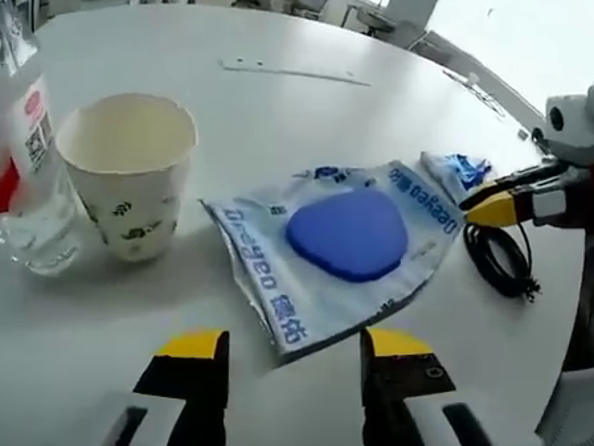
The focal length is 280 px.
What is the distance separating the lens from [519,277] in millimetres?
256

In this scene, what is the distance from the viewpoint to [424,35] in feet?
3.71

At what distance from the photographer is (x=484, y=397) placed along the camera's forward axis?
0.15 meters

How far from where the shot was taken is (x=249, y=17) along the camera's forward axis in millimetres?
628

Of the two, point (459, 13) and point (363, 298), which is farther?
point (459, 13)

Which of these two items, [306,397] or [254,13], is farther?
[254,13]

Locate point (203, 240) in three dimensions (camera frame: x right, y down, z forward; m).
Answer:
(-0.061, 0.012, 0.175)

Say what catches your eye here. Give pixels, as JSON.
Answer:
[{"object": "clear plastic pouch", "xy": [340, 252]}, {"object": "black coiled cable", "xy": [502, 261]}, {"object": "paper cup", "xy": [128, 172]}]

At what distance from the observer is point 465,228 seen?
0.28 m

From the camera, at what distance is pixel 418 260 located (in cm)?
21.0

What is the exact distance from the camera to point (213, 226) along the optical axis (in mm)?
184

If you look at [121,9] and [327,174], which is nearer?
[327,174]

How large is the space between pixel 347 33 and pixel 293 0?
95.07 inches

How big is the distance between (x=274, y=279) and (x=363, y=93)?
402 mm

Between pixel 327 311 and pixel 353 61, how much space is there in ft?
2.01

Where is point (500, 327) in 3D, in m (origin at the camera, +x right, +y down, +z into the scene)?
(0.193, 0.102, 0.201)

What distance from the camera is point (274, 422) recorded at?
118 mm

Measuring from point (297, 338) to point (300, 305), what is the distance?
0.84 inches
